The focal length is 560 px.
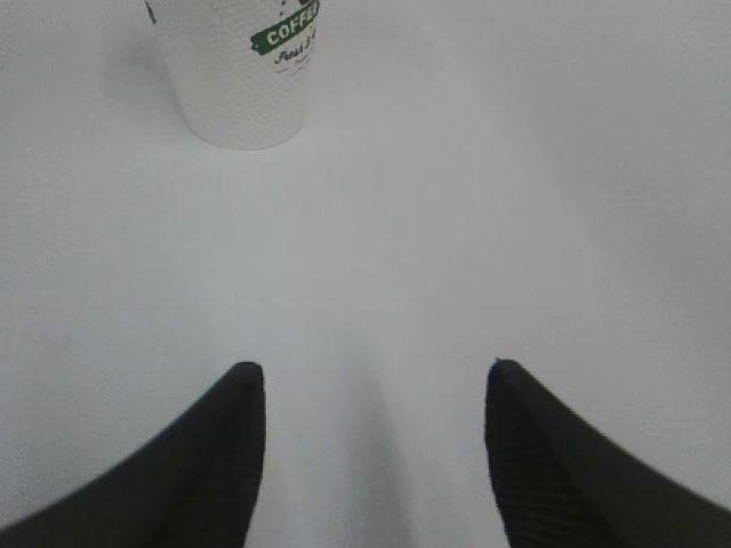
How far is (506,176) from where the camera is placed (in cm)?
26.5

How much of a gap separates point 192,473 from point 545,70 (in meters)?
0.308

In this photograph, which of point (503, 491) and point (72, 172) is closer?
point (503, 491)

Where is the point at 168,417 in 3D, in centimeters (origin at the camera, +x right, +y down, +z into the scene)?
(-6.2, 5.1, 17.9)

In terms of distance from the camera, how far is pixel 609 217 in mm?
254

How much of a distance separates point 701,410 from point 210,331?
0.174 m

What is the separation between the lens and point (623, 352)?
20.9 centimetres

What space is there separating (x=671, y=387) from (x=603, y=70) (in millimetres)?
203

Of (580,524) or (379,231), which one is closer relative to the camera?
(580,524)

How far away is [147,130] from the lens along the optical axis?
0.261m

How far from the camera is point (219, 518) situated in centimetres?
8.9

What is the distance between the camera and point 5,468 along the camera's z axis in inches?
6.45

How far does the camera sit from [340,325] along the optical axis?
0.205 m

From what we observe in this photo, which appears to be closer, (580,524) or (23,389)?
(580,524)

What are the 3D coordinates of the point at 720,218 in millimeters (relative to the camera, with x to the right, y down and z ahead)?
(162, -17, 259)

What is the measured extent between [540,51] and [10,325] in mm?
302

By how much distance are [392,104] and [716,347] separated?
7.13 inches

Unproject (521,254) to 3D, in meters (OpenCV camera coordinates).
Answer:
(0.065, -0.001, 0.235)

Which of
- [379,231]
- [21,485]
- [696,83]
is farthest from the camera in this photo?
[696,83]

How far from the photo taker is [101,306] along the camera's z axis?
201 mm

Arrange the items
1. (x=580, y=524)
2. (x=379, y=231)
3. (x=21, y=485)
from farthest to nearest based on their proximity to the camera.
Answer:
(x=379, y=231), (x=21, y=485), (x=580, y=524)

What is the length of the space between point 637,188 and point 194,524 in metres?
0.252

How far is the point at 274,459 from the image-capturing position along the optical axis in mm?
173
